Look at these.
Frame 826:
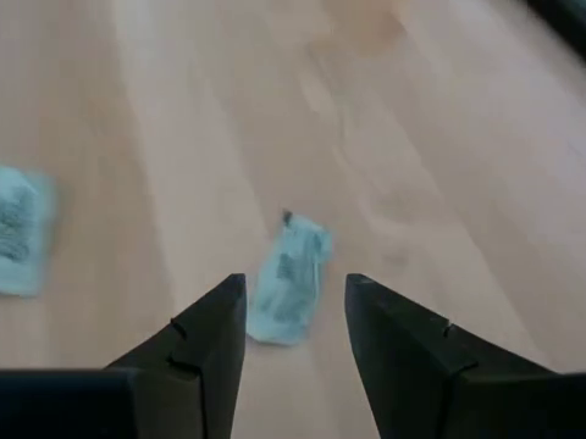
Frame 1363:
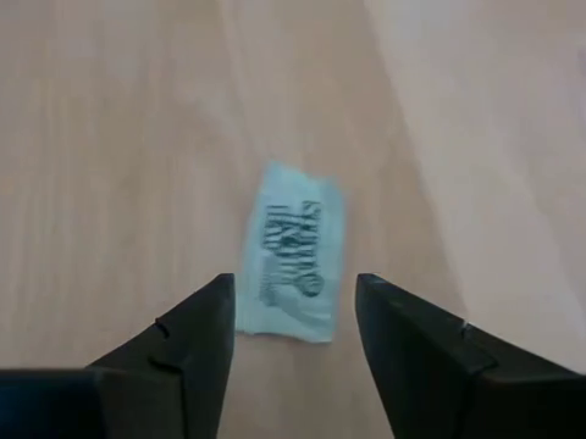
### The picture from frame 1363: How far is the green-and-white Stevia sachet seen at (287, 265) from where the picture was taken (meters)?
0.129 m

